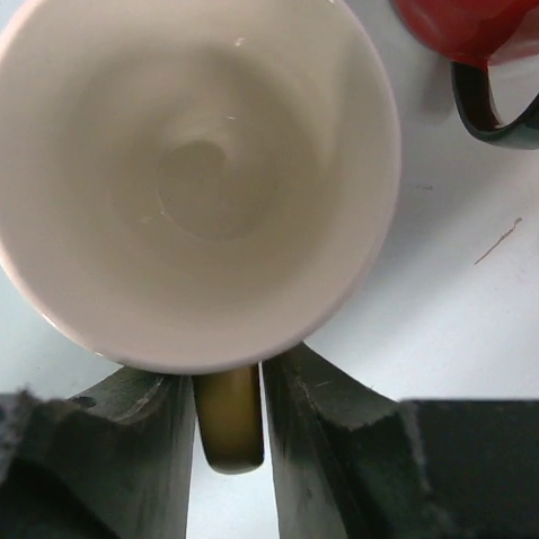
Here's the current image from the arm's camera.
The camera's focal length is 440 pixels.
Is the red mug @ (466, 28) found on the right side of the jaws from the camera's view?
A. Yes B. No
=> A
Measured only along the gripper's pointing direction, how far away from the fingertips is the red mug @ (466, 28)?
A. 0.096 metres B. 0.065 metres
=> B
